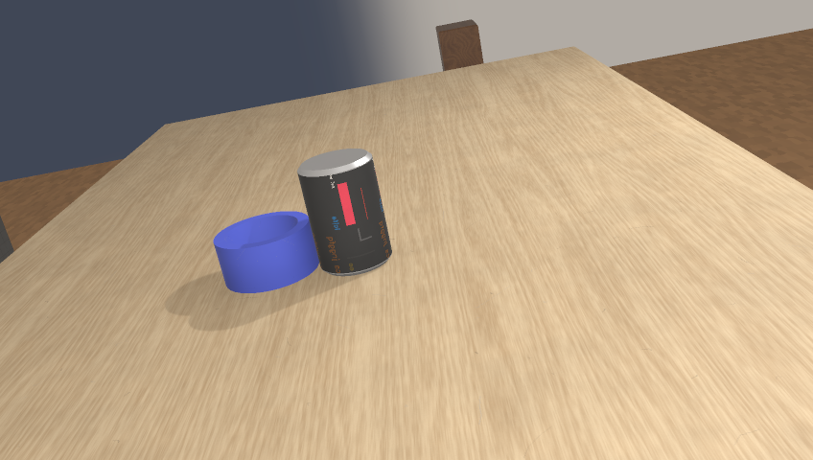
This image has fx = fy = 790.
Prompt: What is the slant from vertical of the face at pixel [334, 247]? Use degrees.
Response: 0°

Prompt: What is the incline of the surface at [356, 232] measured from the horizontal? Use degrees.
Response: 90°

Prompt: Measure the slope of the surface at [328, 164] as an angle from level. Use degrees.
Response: 1°

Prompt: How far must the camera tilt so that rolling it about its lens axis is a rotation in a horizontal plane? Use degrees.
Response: 70°

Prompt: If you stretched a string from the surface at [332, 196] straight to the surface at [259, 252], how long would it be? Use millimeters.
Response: 92 millimetres

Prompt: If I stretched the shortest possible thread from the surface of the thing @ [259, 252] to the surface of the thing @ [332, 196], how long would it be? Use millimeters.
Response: 5 millimetres

